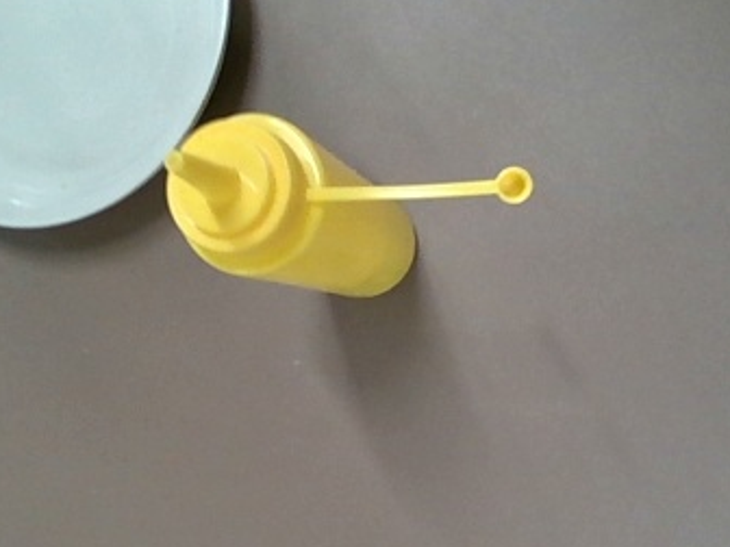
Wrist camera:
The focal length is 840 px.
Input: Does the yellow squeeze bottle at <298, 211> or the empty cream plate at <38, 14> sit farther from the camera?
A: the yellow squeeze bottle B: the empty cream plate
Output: B: the empty cream plate
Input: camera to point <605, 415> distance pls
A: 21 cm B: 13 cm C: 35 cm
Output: C: 35 cm
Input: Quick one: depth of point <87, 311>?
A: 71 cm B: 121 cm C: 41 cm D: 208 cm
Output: C: 41 cm
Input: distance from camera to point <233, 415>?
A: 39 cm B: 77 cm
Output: A: 39 cm
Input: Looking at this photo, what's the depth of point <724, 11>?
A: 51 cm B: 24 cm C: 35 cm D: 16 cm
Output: C: 35 cm
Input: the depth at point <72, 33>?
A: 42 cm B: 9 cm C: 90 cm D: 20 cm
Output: A: 42 cm
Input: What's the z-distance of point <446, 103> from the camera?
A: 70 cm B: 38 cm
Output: B: 38 cm
